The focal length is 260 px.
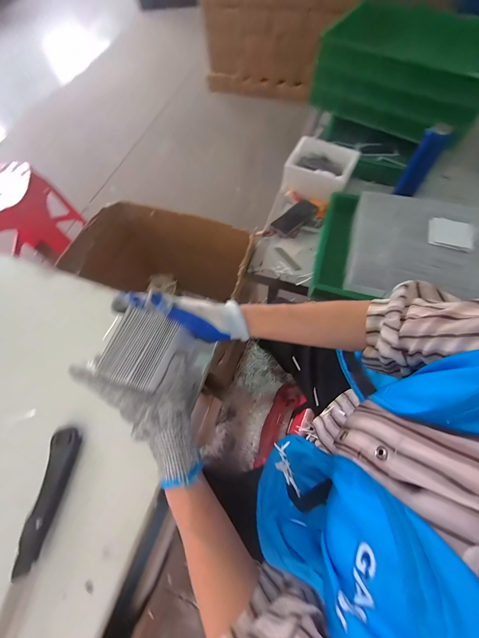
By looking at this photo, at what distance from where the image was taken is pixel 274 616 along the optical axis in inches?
9.22

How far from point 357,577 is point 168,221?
2.930ft

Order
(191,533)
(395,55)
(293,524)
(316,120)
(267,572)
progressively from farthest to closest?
(316,120), (395,55), (293,524), (267,572), (191,533)

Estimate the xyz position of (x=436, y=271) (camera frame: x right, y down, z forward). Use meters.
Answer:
(0.477, -0.115, 0.620)

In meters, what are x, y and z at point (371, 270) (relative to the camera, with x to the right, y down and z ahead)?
(0.322, -0.119, 0.623)

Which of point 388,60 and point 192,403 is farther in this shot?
point 388,60

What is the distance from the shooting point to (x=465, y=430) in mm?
187

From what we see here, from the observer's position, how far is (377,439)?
251mm

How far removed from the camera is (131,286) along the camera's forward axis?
121.2 cm

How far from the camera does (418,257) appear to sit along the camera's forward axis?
637 mm

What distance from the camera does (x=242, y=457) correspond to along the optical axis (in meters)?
0.99

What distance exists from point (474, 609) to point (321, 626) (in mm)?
171

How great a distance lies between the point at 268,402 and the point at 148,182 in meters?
1.91

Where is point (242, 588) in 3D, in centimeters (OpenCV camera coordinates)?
(0.3, 26.4, 25.1)

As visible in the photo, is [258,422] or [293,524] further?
[258,422]

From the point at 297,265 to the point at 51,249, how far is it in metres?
1.25

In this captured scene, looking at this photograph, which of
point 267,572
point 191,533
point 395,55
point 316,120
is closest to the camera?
point 191,533

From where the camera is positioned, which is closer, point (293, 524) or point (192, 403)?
point (192, 403)

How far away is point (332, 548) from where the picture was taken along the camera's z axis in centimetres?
23.4

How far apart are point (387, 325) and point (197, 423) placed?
24.57 inches

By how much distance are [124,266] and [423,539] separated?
1.20 meters

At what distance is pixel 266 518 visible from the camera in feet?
1.48

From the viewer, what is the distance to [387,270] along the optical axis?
2.050 feet
